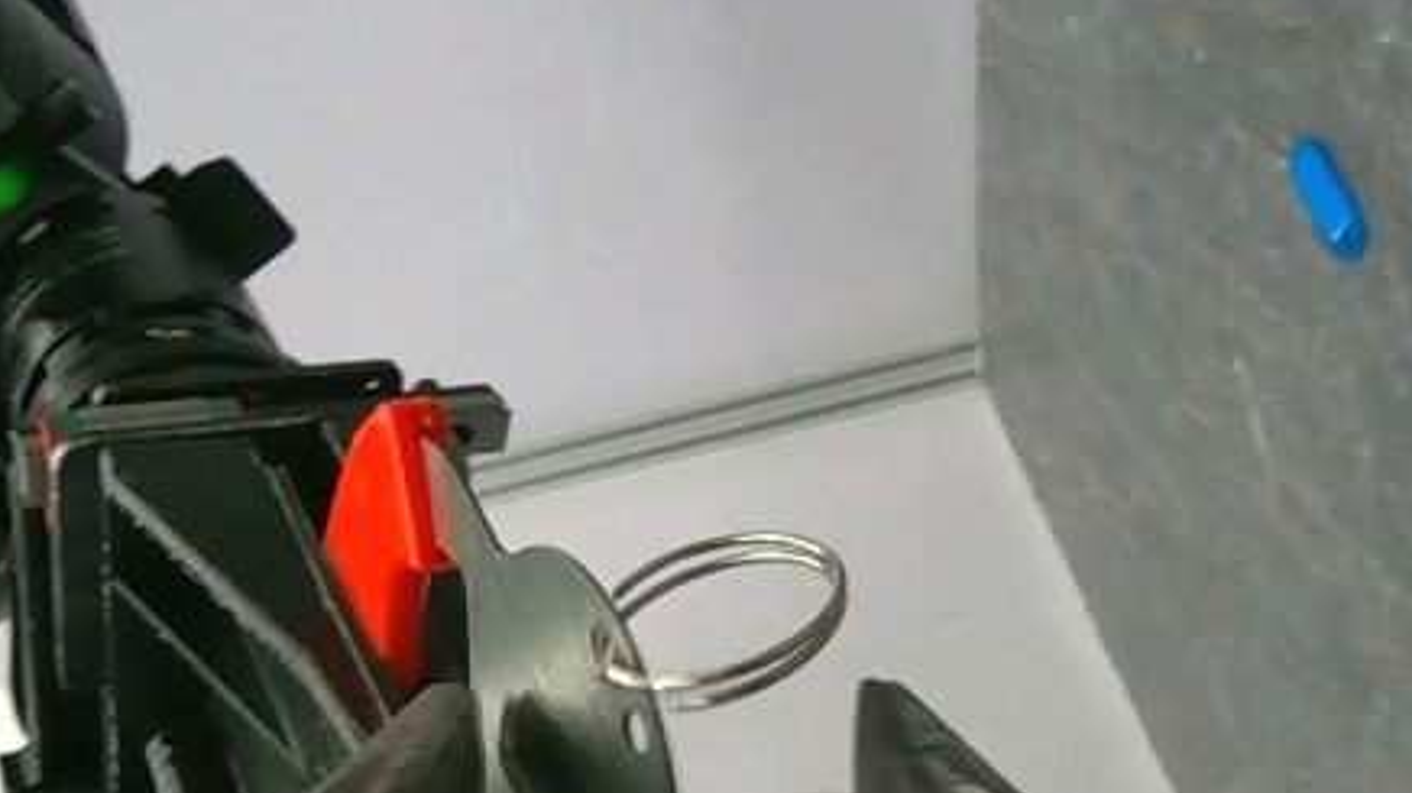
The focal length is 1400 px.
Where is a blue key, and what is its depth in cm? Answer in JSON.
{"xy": [1326, 199], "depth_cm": 47.0}
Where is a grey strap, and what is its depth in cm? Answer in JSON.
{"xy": [539, 729], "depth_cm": 14.1}
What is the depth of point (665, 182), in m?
0.932
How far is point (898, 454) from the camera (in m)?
1.057
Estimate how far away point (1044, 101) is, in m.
0.747
